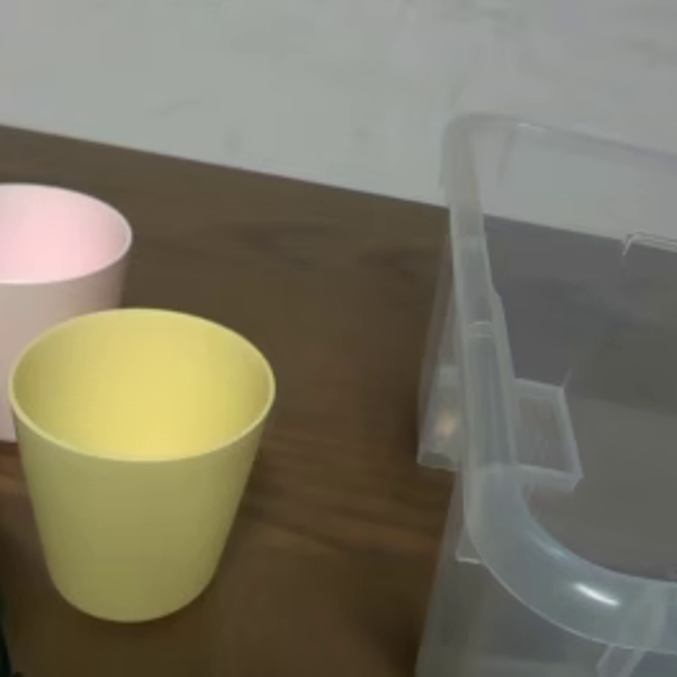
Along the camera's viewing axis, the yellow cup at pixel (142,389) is 0.29 m out.
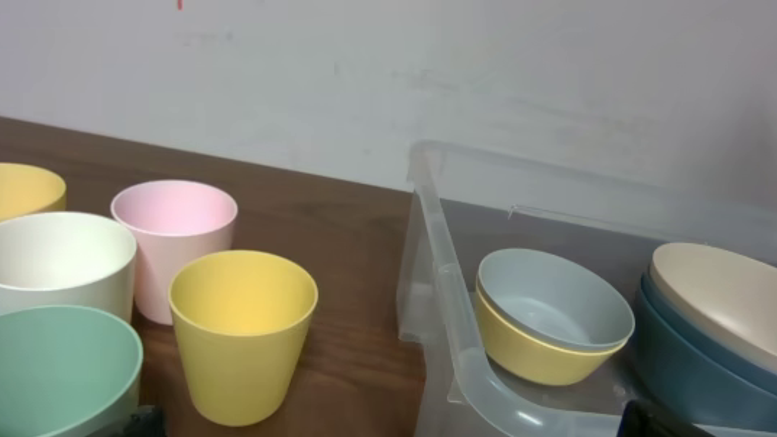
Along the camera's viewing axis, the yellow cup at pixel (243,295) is 0.29 m out.
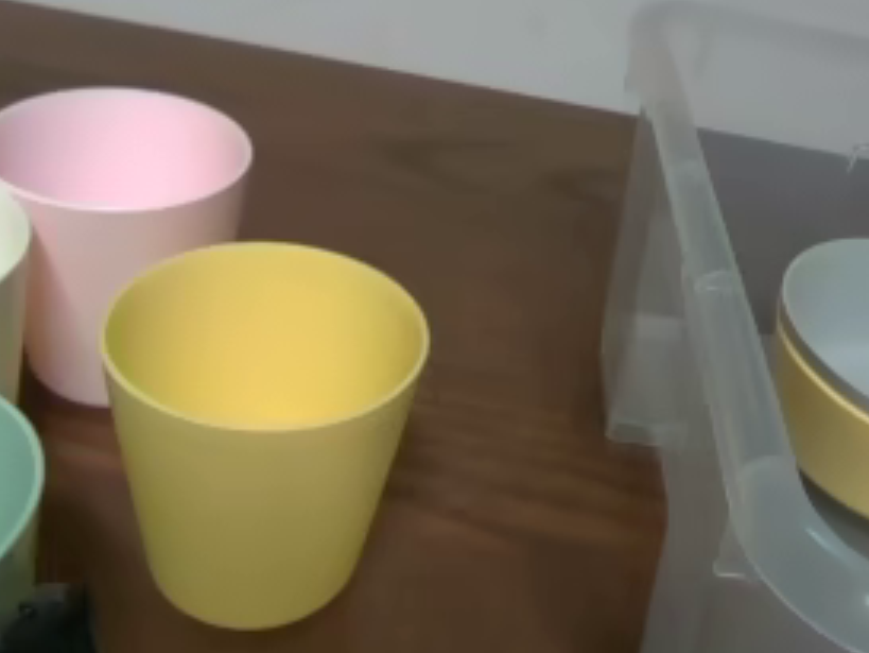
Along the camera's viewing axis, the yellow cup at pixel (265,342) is 0.29 m out.
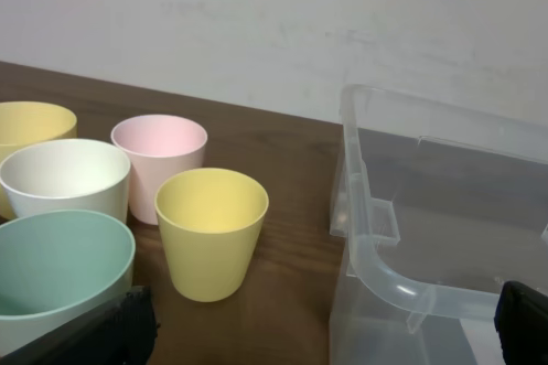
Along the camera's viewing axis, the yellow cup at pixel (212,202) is 0.29 m out.
